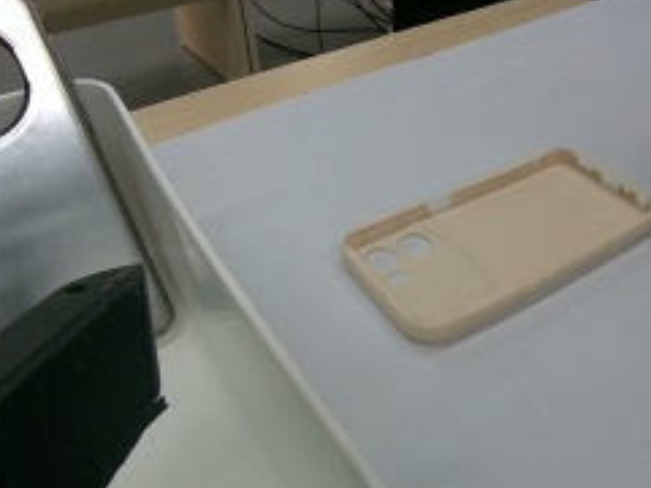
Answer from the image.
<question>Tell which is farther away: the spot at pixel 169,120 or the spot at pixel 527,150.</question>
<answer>The spot at pixel 169,120</answer>
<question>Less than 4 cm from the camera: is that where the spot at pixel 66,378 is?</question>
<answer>No</answer>
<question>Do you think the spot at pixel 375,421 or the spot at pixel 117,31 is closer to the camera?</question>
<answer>The spot at pixel 375,421</answer>
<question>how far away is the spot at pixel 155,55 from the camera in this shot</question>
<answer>221.9 cm</answer>
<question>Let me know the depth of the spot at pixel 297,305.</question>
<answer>28.8 cm</answer>
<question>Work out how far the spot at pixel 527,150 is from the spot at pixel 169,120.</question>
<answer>27.9 cm</answer>
